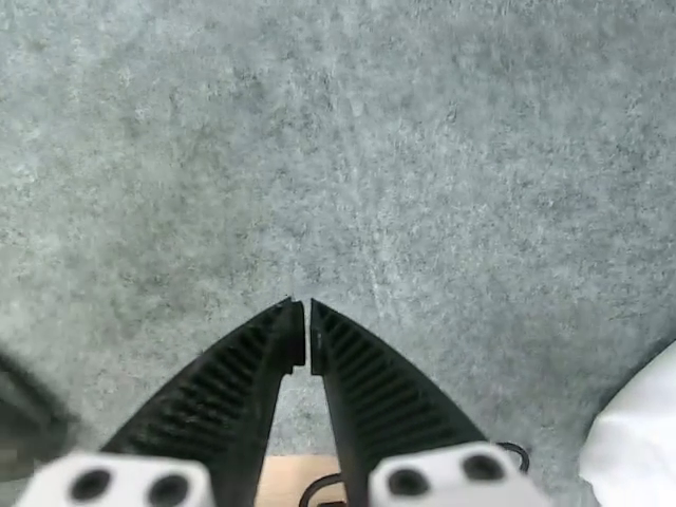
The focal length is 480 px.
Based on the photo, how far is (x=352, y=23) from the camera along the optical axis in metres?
0.199

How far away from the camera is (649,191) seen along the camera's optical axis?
8.35 inches

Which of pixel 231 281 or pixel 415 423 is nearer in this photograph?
pixel 415 423

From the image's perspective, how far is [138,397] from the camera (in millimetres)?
249

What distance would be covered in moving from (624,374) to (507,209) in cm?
10.3

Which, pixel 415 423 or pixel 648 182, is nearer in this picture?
pixel 415 423

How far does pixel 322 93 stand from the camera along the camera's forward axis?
206 millimetres

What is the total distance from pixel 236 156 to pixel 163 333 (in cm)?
9.6

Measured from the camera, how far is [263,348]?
113 millimetres

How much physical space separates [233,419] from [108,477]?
0.023m

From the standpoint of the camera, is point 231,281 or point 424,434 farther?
point 231,281

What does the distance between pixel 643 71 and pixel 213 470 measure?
0.724 feet

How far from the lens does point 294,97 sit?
0.207 meters

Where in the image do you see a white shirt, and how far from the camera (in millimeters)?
(634,433), 223 millimeters

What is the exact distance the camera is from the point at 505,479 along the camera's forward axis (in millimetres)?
75

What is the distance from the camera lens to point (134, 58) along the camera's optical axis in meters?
0.205

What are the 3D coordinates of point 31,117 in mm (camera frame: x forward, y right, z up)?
(213, -133, 57)

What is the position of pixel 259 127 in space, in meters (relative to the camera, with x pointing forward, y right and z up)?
(0.211, -0.032, 0.053)
